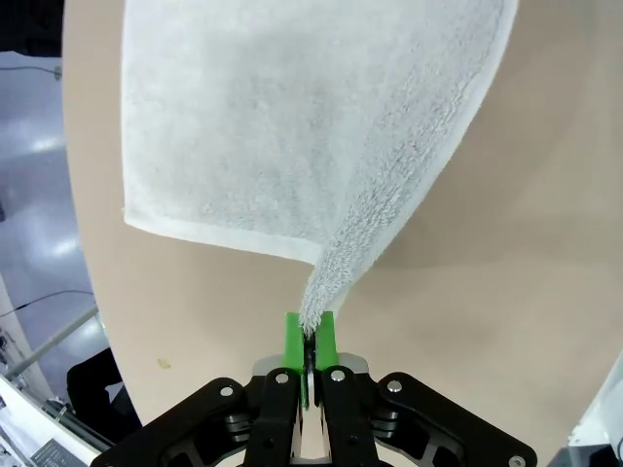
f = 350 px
Q: Tell me how far into the scene the spot at pixel (232,34) sits, measured from the camera. A rough figure will do.
A: 0.23 metres.
Q: What's the z-distance of the spot at pixel (505,269) from the camera? A rough figure will do.
A: 0.24 metres.
Q: How far from the camera would you say the spot at pixel (88,17) is? A rough figure will do.
A: 0.26 metres.
Q: What's the depth to the spot at pixel (545,253)? A rough figure will do.
A: 0.22 metres.
Q: Estimate the camera's range to the spot at pixel (102,248). A rough figure will do.
A: 0.36 metres.
Q: which one closer to camera, the spot at pixel (158,76) or the spot at pixel (560,223)?
A: The spot at pixel (560,223).
